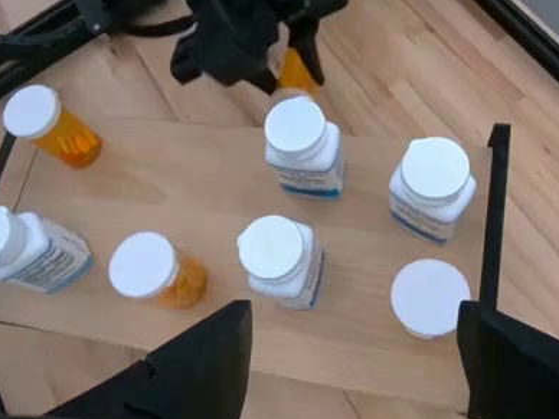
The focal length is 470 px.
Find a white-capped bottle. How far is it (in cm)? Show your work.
Location: (29, 254)
Opposite edges: (17, 282), (34, 215)
Apparent size = √((34 - 17)² + (282 - 215)²) = 69 px
True size ≈ 5.1 cm
Distance = focal length × true size / apparent size = 470 × 5.1 / 69 = 34.7 cm
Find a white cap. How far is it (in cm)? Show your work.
Location: (430, 290)
Opposite edges: (411, 333), (444, 263)
Apparent size = √((444 - 411)² + (333 - 263)²) = 77 px
True size ≈ 4.6 cm
Distance = focal length × true size / apparent size = 470 × 4.6 / 77 = 28.1 cm
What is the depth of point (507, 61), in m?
0.545
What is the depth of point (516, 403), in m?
0.081
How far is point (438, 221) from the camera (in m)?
0.296
